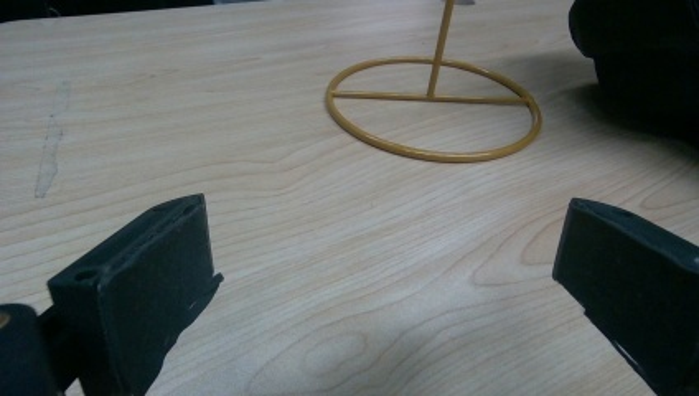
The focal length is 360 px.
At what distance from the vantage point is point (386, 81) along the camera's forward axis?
0.971ft

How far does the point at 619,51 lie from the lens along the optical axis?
0.230 m

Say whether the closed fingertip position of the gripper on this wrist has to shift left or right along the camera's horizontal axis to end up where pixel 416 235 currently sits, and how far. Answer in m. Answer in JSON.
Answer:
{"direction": "right", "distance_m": 0.022}

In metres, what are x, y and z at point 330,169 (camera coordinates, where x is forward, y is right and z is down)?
(0.206, -0.010, -0.016)

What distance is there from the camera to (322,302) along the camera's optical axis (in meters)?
0.142

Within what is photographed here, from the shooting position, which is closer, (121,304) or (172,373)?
(121,304)

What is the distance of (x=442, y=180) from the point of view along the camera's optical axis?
0.202 metres

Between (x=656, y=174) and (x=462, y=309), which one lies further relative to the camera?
(x=656, y=174)

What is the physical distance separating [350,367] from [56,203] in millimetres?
166

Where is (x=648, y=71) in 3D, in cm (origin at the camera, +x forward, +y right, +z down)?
(22.7, 19.3, -8.0)

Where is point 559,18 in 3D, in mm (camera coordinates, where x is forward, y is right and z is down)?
(450, 269, -227)

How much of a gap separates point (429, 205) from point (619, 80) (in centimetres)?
17.8

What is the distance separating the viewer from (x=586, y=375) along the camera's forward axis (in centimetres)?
12.3

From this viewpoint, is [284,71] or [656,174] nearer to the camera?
[656,174]

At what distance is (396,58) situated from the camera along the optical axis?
0.327 meters

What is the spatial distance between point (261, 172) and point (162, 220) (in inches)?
5.10

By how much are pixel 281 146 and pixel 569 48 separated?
341 mm

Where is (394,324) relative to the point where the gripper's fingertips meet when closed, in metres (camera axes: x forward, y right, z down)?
(0.023, 0.007, 0.042)

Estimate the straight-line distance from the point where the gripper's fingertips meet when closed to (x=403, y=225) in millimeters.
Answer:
64

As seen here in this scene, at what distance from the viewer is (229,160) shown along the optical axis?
0.209 metres

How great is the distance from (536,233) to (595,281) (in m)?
0.100

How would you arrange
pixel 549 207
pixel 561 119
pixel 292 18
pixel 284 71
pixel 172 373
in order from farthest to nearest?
pixel 292 18
pixel 284 71
pixel 561 119
pixel 549 207
pixel 172 373

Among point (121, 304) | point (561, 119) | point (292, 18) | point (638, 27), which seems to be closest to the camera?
point (121, 304)

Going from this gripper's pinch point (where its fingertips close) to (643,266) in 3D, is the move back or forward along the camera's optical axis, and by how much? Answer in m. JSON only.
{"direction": "back", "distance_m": 0.044}

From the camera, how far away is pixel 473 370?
12.3 cm

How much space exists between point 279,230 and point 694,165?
25.6 cm

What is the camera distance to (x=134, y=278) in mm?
61
